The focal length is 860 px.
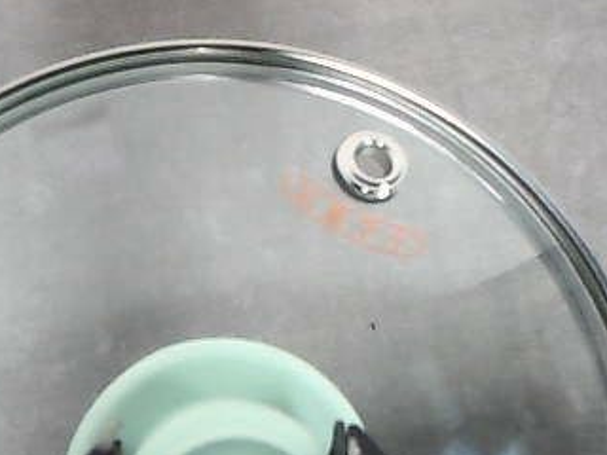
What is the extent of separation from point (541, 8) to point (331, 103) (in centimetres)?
31.6

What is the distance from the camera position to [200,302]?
389mm

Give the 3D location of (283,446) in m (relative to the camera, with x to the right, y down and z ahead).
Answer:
(-0.003, 0.028, 0.108)

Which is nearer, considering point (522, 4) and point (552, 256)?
point (552, 256)

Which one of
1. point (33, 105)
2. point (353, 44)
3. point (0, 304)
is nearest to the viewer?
point (33, 105)

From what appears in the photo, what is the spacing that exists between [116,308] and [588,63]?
0.867 ft

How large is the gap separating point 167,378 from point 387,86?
80mm

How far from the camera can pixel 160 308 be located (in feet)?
1.265

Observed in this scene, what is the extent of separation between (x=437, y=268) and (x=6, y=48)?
22.8 centimetres

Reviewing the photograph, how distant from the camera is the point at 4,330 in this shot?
0.373 meters

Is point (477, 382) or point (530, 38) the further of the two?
point (530, 38)

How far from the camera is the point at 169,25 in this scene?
42.1 centimetres

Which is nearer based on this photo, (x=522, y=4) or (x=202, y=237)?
(x=202, y=237)

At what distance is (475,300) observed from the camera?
40.1cm

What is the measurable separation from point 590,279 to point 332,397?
7.0 centimetres

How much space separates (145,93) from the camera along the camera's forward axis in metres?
0.166

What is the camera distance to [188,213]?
398 mm

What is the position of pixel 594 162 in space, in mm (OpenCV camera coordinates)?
(141, -32, 435)

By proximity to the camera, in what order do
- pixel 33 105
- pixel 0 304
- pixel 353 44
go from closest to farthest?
pixel 33 105 → pixel 0 304 → pixel 353 44

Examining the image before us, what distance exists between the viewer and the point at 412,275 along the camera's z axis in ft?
1.319

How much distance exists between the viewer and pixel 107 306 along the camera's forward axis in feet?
1.256

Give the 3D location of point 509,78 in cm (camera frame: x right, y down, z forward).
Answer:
(10.1, -7.4, 44.1)

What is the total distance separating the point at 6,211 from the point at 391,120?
261 mm
